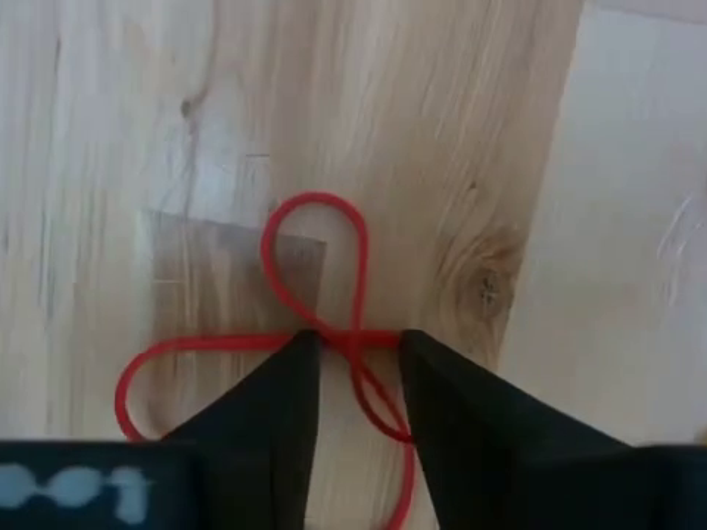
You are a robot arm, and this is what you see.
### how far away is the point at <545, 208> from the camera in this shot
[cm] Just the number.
9.9

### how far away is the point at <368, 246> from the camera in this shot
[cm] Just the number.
9.9

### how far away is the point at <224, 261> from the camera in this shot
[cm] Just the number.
9.8

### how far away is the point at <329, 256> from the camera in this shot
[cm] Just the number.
9.9

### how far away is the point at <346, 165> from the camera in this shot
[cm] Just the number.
9.6

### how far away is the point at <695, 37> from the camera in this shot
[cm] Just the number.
9.5

